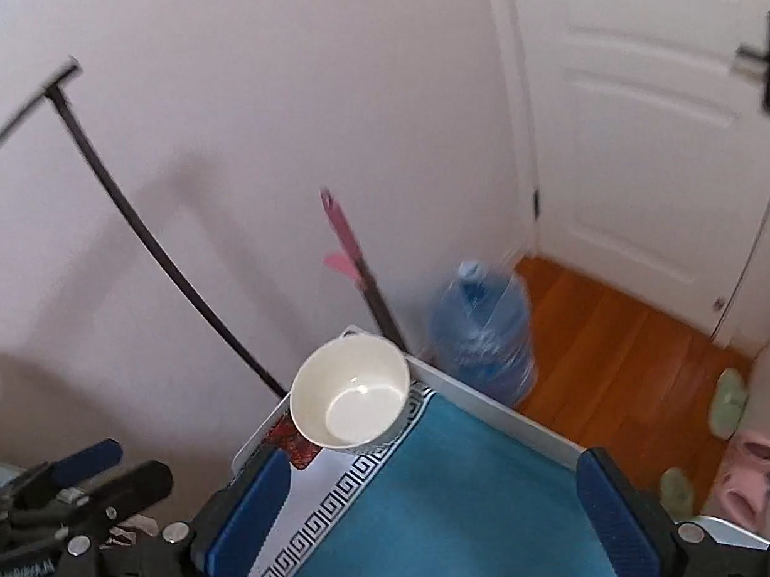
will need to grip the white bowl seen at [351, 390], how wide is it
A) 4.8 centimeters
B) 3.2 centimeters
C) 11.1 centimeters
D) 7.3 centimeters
C
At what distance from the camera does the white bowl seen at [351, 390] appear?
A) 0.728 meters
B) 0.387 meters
B
